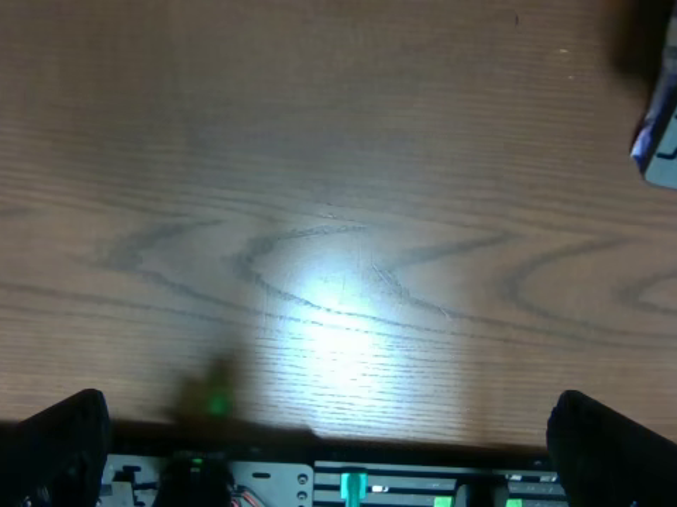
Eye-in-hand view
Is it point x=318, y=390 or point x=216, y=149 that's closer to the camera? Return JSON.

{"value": "point x=216, y=149"}

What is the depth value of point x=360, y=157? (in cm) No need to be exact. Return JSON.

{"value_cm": 33}

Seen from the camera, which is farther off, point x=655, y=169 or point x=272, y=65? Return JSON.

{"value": "point x=272, y=65"}

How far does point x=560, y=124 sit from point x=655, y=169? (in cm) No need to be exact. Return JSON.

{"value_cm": 9}

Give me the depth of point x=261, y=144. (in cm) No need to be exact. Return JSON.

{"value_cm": 32}

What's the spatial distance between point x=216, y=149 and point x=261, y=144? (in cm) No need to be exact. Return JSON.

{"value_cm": 3}

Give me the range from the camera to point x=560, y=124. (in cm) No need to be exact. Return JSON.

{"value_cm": 32}

